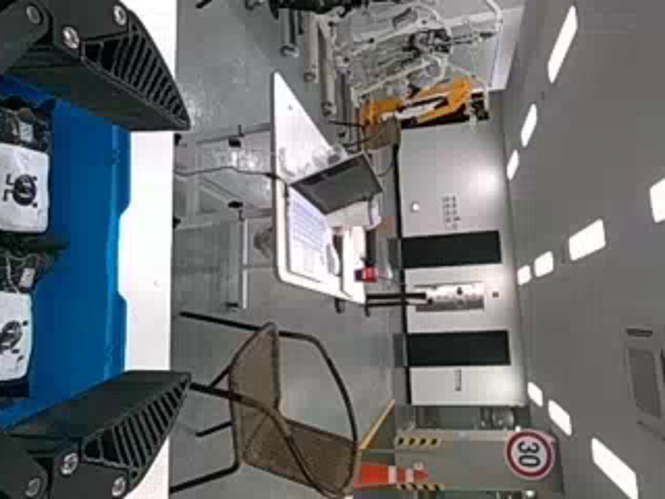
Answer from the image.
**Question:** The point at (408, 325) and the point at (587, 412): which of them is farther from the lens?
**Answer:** I'd go with the point at (408, 325).

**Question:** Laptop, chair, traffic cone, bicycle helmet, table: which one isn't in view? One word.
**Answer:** Helmet

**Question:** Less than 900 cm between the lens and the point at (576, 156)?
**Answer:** yes

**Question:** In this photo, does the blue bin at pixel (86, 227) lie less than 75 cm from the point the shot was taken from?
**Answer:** yes

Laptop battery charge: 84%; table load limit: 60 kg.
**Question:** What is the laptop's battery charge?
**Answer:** It's 84%.

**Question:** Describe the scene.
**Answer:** The photo is turned on its side and shows an indoor workspace with a grey floor, rows of ceiling lights and a white table holding a laptop. A brown woven chair stands near the table, and a round speed sign and a traffic cone are in the background. Black gripper fingers reach in over a blue container holding black and white packages.

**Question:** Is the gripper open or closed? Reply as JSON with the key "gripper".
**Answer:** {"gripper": "open"}

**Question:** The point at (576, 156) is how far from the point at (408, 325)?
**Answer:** About 444 cm apart.

